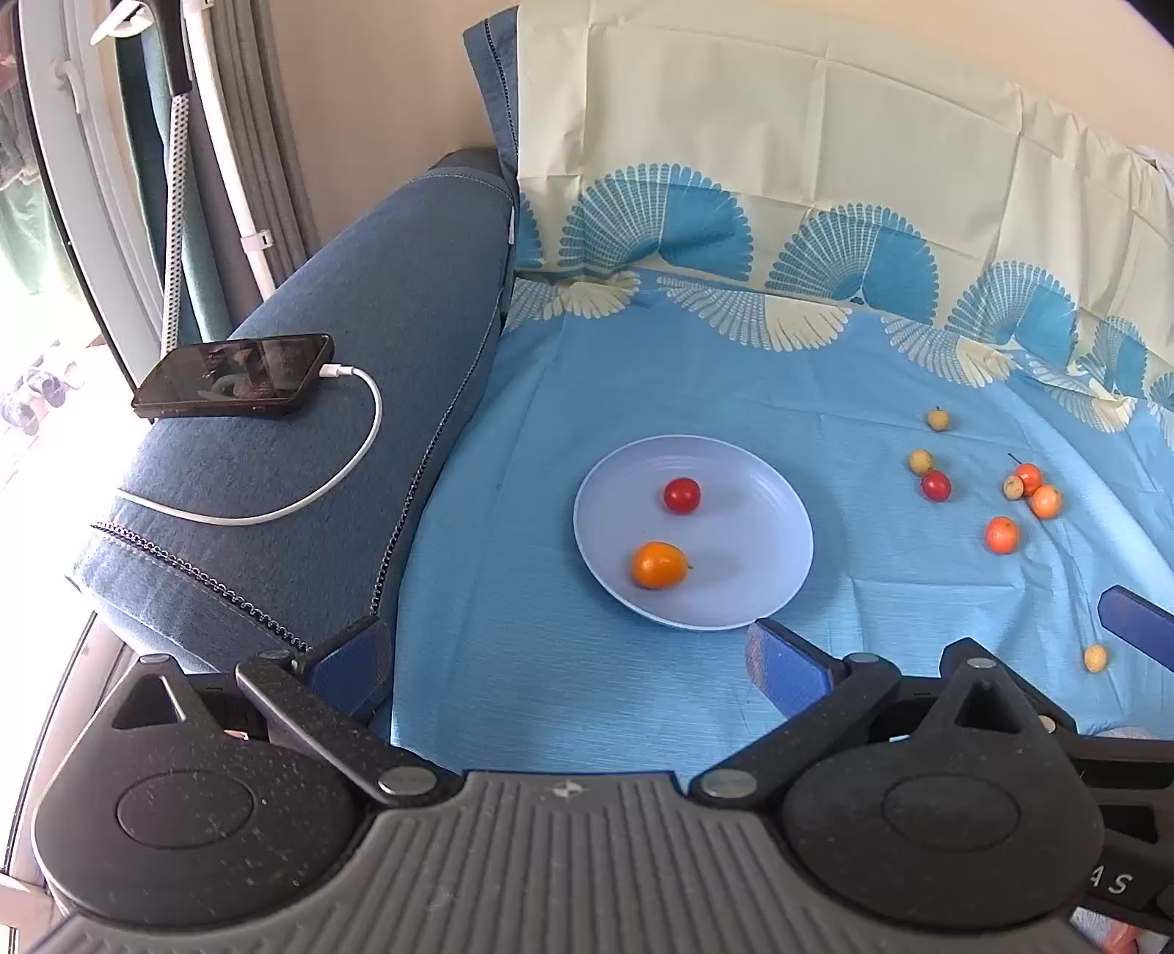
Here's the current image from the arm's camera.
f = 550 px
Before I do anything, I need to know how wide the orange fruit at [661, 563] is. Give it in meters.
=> About 0.043 meters
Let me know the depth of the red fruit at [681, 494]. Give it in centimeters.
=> About 44.8 centimeters
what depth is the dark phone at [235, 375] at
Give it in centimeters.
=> About 32.0 centimeters
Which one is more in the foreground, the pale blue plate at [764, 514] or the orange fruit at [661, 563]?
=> The orange fruit
